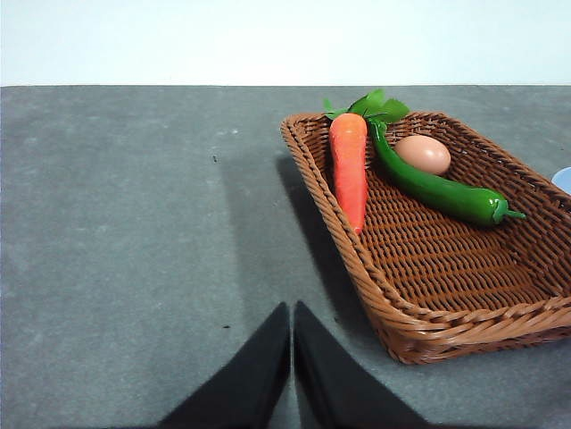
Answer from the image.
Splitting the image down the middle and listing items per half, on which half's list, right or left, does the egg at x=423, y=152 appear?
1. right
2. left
1
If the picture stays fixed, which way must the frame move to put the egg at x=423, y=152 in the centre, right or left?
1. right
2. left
1
